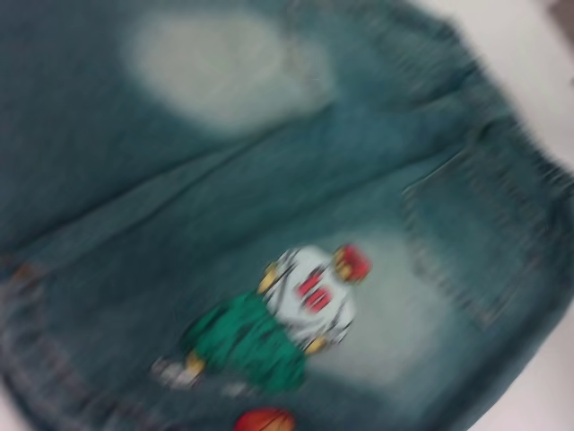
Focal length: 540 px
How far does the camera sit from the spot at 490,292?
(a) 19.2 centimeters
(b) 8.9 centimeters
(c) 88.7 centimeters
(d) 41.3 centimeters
(d)
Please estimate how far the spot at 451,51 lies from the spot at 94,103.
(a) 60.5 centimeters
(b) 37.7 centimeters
(b)
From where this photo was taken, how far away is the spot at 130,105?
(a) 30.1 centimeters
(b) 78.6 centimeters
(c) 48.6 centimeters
(a)
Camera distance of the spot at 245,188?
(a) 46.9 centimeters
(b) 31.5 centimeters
(b)
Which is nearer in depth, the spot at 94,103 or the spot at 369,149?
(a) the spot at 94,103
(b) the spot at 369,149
(a)
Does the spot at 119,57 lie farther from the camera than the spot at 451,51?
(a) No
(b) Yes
(a)
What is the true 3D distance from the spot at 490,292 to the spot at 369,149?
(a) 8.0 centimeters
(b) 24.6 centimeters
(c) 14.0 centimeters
(c)
